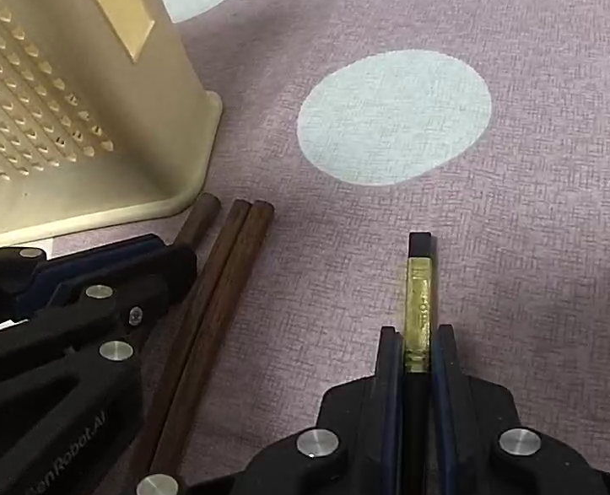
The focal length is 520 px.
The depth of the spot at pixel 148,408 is 15 centimetres.
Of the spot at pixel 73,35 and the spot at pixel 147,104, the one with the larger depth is the spot at pixel 147,104.
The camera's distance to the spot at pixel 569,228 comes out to 13 centimetres.
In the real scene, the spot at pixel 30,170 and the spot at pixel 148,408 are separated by 10 centimetres, point to point.
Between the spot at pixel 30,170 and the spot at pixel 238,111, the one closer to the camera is the spot at pixel 30,170.
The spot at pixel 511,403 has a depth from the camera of 9 centimetres.
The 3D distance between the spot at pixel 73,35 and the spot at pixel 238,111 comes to 9 centimetres.
